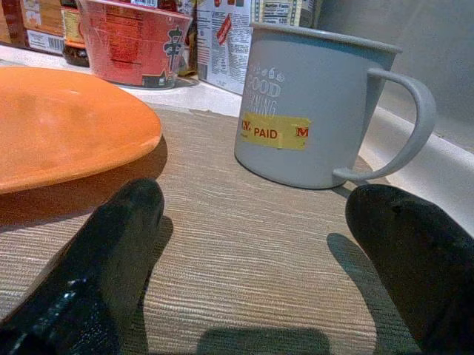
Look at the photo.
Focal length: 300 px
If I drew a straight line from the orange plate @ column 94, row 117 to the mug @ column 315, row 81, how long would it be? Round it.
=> It's about 14 cm.
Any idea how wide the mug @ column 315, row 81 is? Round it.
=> I'd estimate 9 cm.
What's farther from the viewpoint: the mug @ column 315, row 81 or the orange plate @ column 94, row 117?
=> The orange plate, I'd say.
